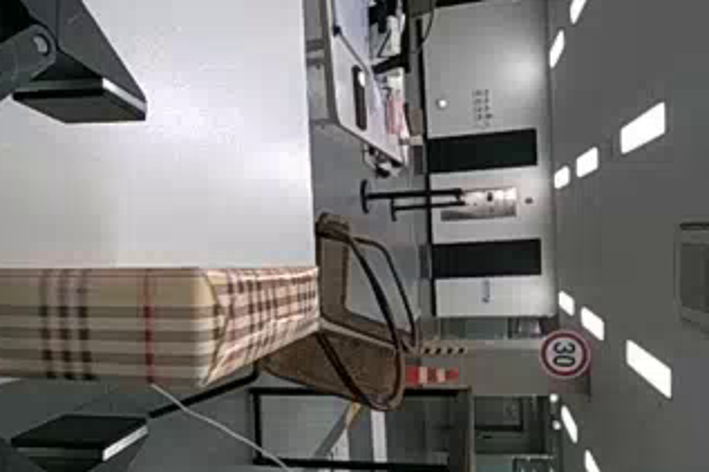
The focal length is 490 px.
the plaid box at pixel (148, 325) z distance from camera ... 122 millimeters.
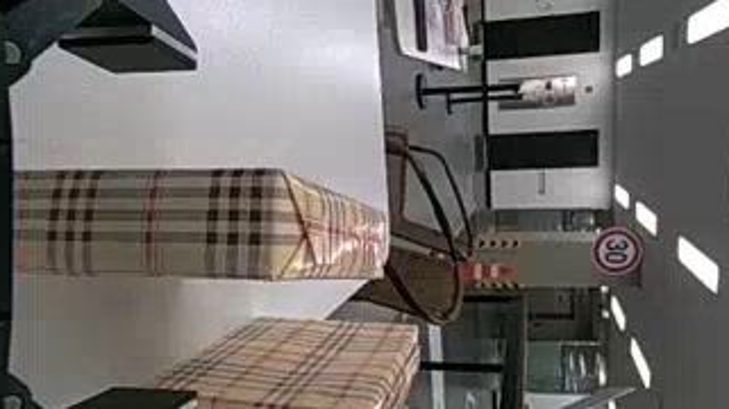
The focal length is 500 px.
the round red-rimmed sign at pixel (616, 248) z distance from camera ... 4649 millimeters.
